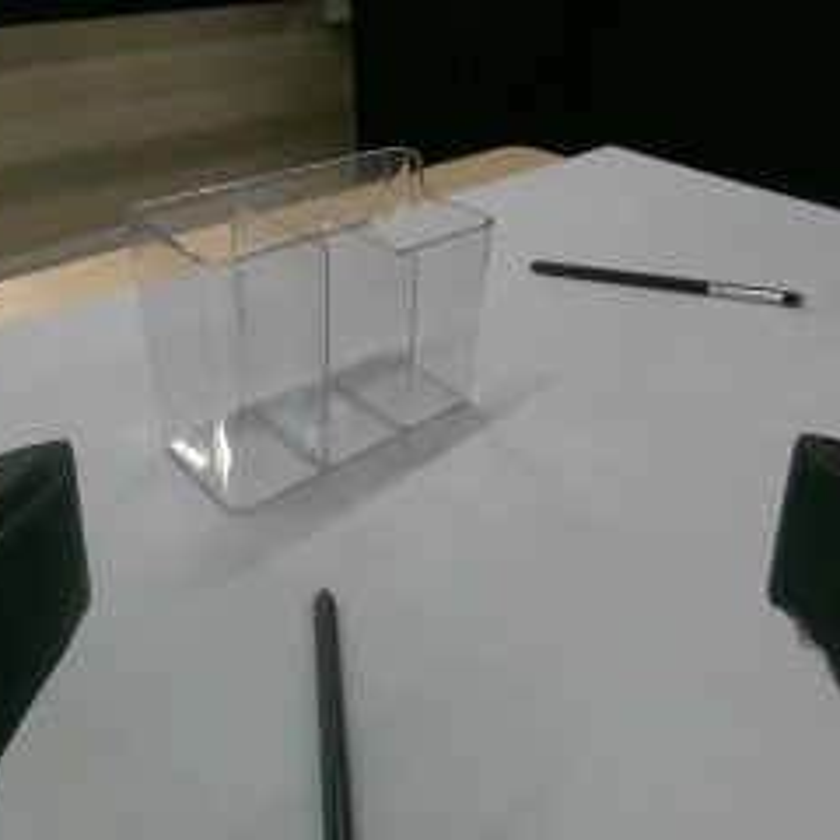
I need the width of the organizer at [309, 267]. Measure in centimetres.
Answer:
13.3 centimetres
